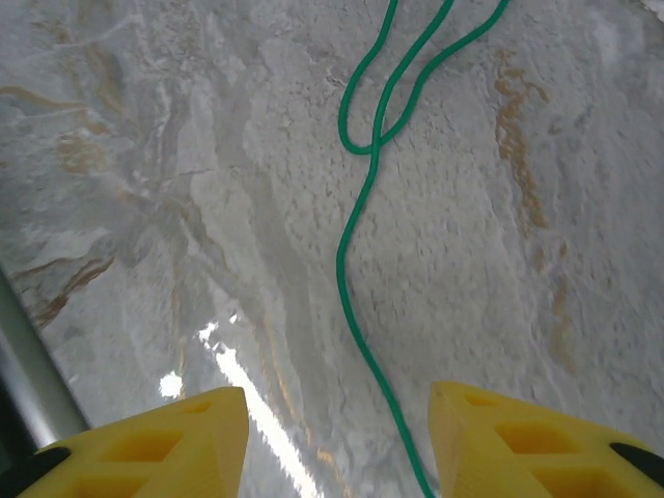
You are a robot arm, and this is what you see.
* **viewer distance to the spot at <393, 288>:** 15.3 cm
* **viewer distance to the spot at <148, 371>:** 15.9 cm
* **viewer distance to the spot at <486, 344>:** 14.8 cm
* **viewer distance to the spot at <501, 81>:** 15.6 cm
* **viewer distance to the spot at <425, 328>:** 15.1 cm
